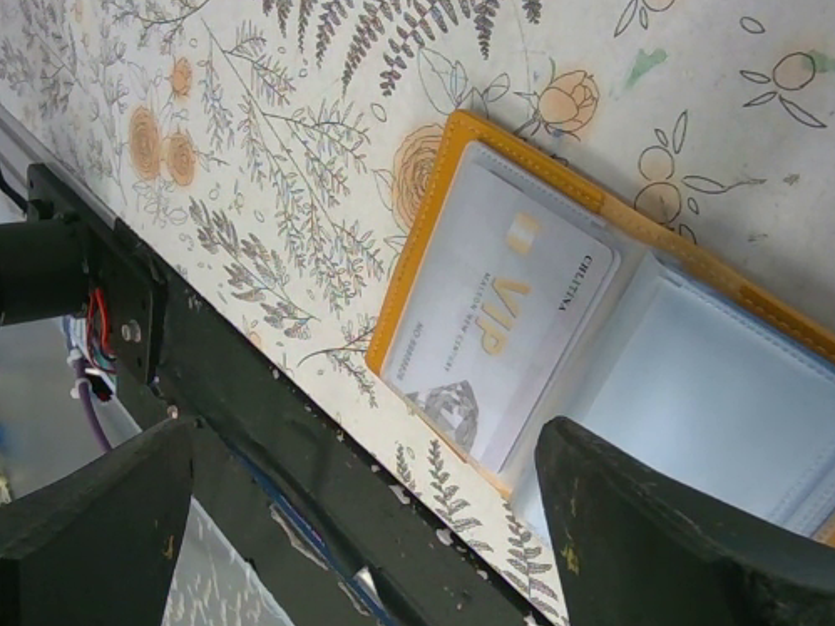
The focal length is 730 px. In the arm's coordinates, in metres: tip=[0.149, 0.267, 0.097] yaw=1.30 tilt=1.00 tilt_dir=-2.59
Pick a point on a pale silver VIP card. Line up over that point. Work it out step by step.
Pale silver VIP card: at (516, 266)
Where the gripper would land: (584, 357)
Offset right in the image ≈ -0.024 m
Offset up in the image ≈ 0.022 m
Image right, in the arm's axes = (cos(yaw), sin(yaw)) = (cos(1.30), sin(1.30)) = (0.267, 0.964)
Image up, in the arm's axes = (-sin(yaw), cos(yaw)) = (-0.964, 0.267)
Move = offset right × image right + offset up × image up = -0.024 × (0.267, 0.964) + 0.022 × (-0.964, 0.267) = (-0.028, -0.017) m
Goal = tip + move = (0.149, 0.267) + (-0.028, -0.017) = (0.121, 0.250) m
Distance to move = √((-0.028)² + (-0.017)²) = 0.033 m
Lined up before the move (within 0.02 m)? 0.033 ≥ 0.02, so no
